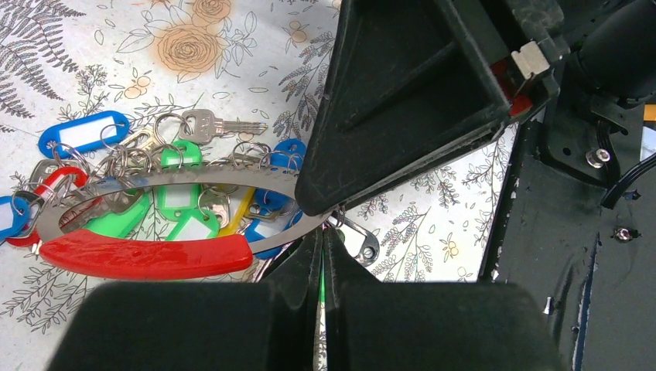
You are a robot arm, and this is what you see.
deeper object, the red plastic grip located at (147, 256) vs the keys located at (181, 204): the keys
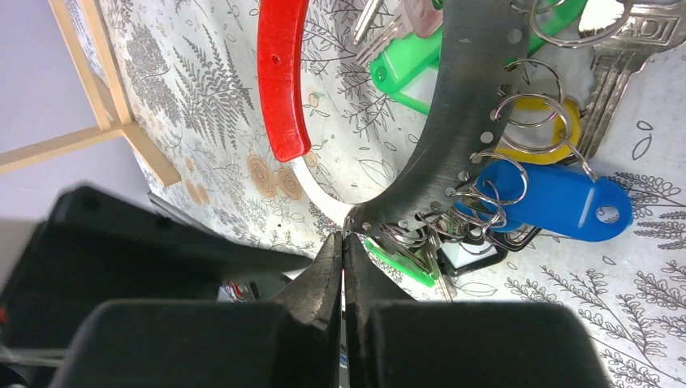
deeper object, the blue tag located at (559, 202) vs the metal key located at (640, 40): the blue tag
